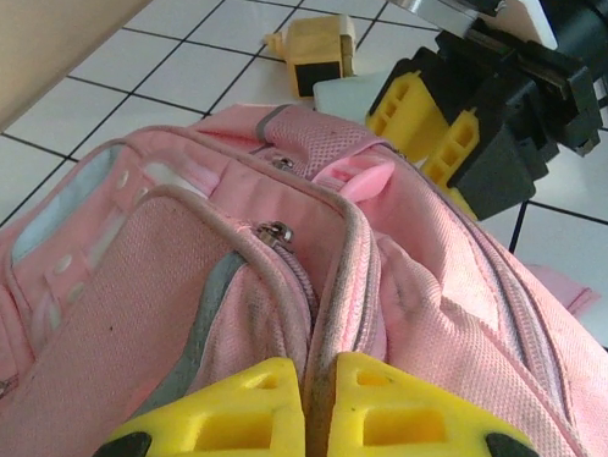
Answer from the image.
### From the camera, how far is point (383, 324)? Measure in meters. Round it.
~0.11 meters

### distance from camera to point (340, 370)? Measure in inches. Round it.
~3 inches

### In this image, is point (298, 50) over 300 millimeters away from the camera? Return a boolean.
True

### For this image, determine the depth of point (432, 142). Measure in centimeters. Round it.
~28 centimeters

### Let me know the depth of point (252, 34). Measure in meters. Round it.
~0.55 meters

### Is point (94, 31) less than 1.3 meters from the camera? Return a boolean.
True

